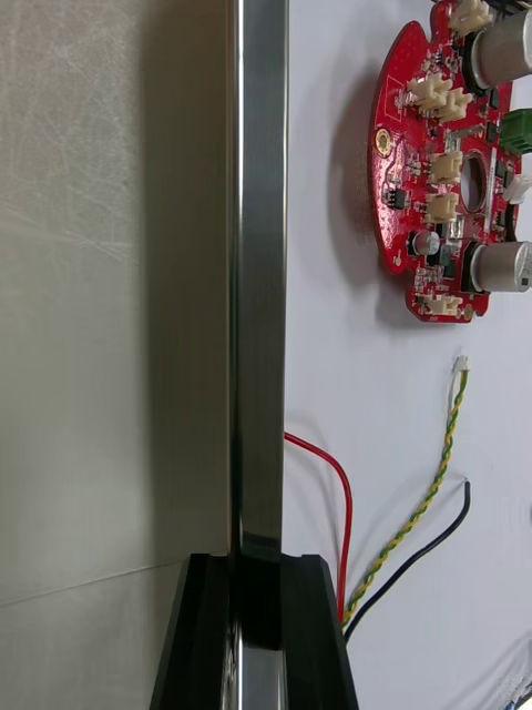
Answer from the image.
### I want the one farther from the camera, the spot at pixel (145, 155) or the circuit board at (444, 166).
circuit board at (444, 166)

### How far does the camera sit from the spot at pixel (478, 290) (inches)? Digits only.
6.5

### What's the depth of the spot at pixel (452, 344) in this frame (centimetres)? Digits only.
18.8

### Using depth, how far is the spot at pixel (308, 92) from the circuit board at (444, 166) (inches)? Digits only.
2.0

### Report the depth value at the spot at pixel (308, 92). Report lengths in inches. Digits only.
5.1

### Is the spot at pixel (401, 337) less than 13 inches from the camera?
yes

